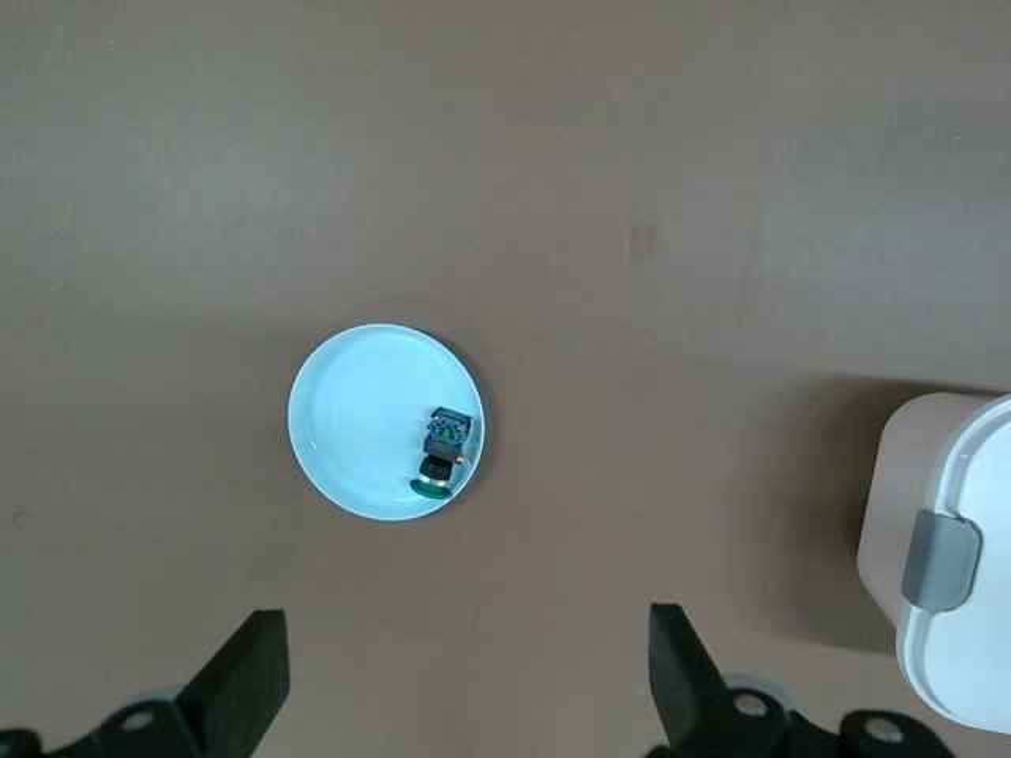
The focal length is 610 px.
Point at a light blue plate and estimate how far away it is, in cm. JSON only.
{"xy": [367, 397], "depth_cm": 57.7}
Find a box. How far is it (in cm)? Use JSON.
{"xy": [959, 588], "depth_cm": 40.6}
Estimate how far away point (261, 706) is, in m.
0.135
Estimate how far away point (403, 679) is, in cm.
62.6
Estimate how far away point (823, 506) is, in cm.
55.0
